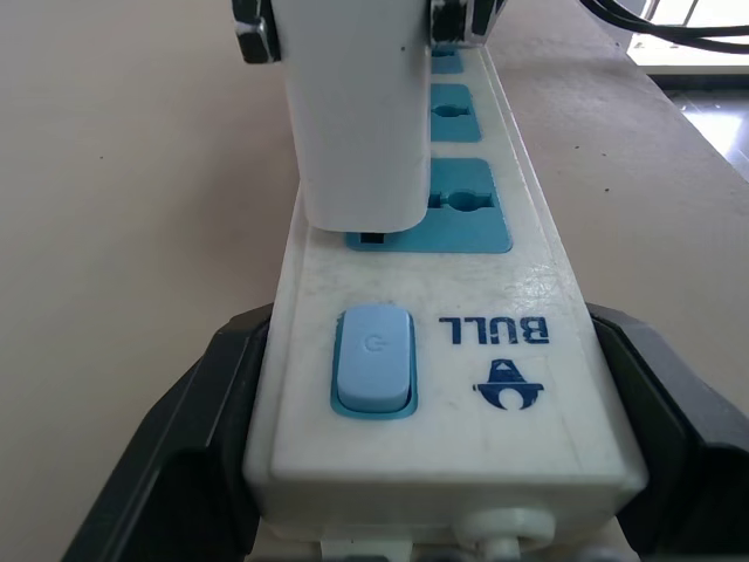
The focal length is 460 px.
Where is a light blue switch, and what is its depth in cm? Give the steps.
Position in the image: (375, 357)
Edge pixels: (332, 361), (416, 361)
Size in pixels = 416 - 332 = 84 px
Real size ≈ 1.3 cm
Depth = focal length · real size / size in pixels = 460 · 1.3 / 84 = 7.1 cm
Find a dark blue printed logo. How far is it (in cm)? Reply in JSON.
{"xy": [497, 331], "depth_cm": 8.0}
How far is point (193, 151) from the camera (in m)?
0.174
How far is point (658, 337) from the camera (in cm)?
7.8
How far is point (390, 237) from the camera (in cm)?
9.7
